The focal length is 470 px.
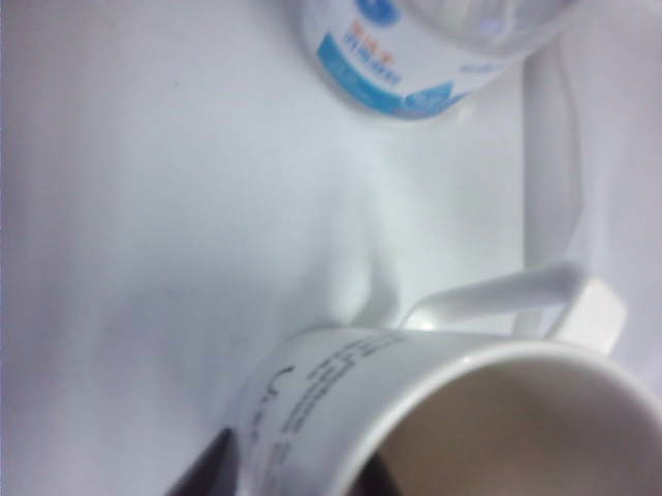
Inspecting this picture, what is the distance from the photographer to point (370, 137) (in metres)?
0.21

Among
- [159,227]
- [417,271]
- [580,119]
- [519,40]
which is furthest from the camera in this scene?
[580,119]

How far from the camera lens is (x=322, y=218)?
197 millimetres

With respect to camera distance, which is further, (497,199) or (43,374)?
(497,199)

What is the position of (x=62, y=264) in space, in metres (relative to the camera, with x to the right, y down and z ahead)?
(-0.098, 0.005, 0.166)

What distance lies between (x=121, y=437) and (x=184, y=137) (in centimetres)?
11.2

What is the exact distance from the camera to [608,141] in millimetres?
249

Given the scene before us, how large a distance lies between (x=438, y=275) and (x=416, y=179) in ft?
0.15

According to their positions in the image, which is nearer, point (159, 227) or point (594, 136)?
point (159, 227)

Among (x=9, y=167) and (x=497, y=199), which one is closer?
(x=9, y=167)

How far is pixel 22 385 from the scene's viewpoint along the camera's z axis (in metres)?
0.16

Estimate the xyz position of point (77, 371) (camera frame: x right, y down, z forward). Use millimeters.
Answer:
(-92, 43, 164)

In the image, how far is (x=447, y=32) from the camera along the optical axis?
0.483 ft

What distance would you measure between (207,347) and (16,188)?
8.7 cm

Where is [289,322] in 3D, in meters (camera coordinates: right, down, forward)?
(-0.020, 0.030, 0.189)

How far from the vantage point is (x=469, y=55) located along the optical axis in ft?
0.50

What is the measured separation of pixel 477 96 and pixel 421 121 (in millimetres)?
34

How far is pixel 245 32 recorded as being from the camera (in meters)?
0.19

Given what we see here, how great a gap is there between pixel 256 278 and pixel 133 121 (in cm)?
7.5

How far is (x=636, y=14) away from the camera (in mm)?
247

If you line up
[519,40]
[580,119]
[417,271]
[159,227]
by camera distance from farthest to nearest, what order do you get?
1. [580,119]
2. [417,271]
3. [159,227]
4. [519,40]

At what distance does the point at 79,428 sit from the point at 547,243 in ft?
0.70

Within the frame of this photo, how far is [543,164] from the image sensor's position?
23.5 centimetres
